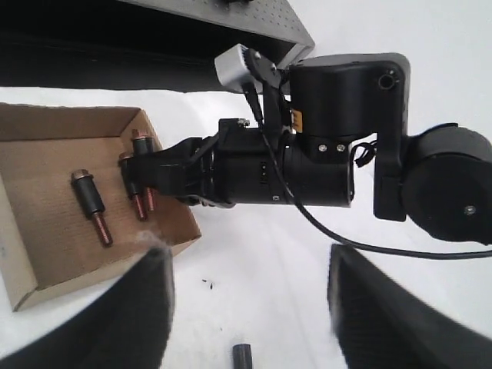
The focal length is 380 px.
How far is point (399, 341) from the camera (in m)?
0.071
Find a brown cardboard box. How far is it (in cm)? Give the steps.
Pixel: (54, 255)
Edges: (49, 108), (108, 277)
Span in pixels = √((108 - 49)² + (277 - 108)²) = 179 px
Physical span ≈ 15.5 cm
Depth = focal length × physical span / span in pixels = 380 × 15.5 / 179 = 32.9 cm
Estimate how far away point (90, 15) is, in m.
0.467
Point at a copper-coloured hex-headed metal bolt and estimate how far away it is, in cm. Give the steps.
Pixel: (84, 187)
Edges: (78, 170), (107, 246)
Span in pixels = √((107 - 78)² + (246 - 170)²) = 81 px
Physical span ≈ 7.5 cm
Depth = focal length × physical span / span in pixels = 380 × 7.5 / 81 = 35.2 cm
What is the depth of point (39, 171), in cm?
34.3
